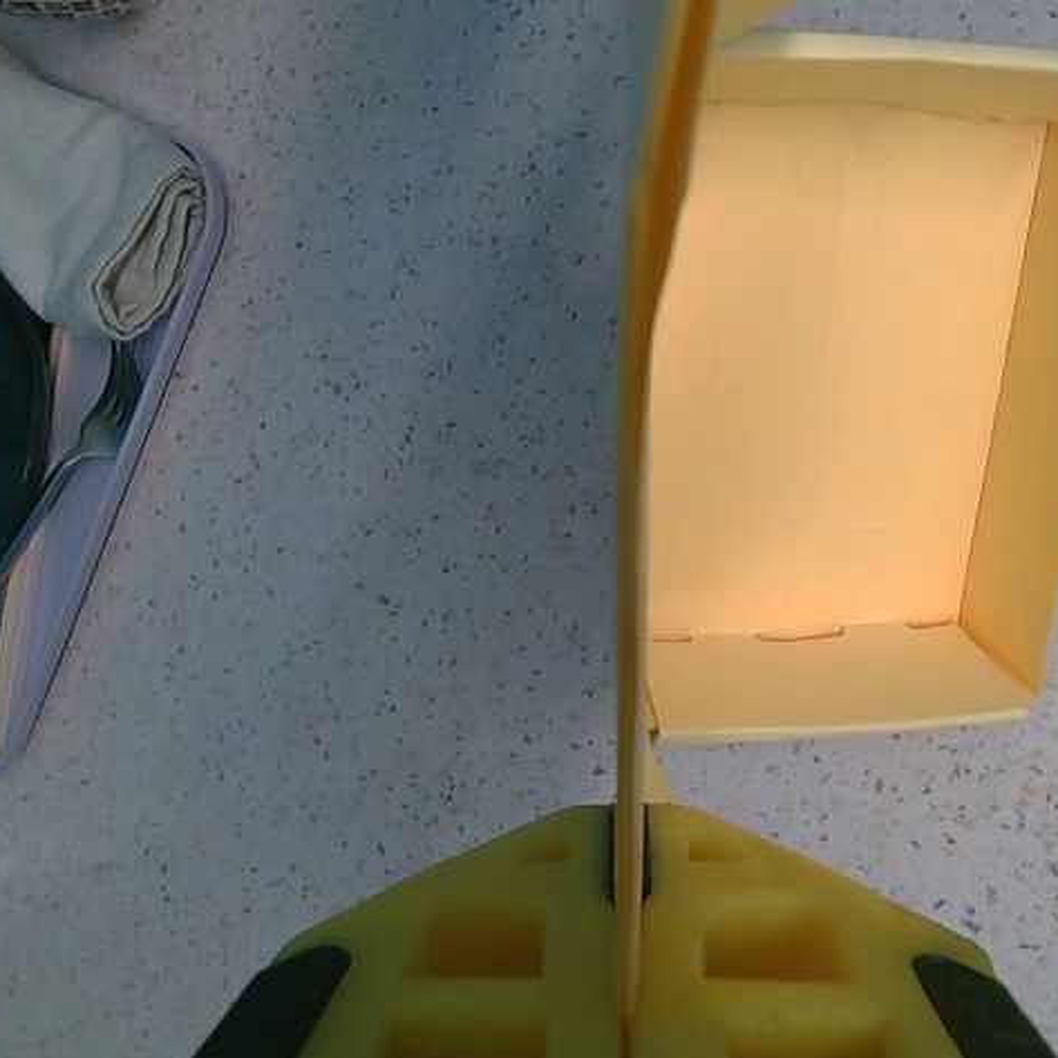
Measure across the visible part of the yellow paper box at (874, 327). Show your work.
True size ≈ 15.1 cm
Edges: (812, 735), (918, 43)
Size in the image = √((918 − 812)² + (735 − 43)²) = 700 px
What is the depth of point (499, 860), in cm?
7.6
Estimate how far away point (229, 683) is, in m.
0.358
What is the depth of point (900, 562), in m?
0.243
